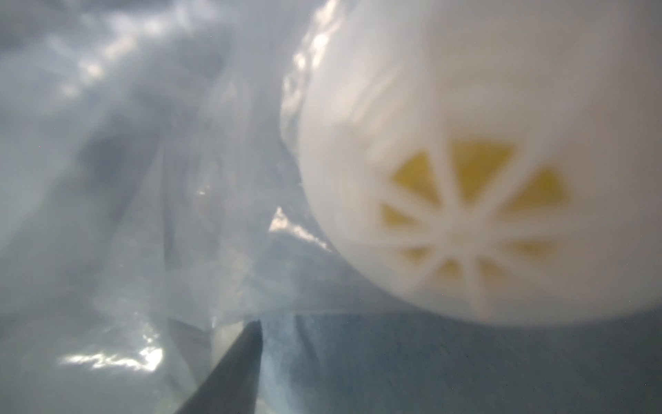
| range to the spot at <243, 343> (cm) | 8 |
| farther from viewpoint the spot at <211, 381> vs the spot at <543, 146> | spot at <543, 146> |
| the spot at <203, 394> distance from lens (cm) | 6 |
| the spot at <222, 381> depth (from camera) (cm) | 7 |
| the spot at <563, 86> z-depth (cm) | 12 |
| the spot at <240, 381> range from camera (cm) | 7 |
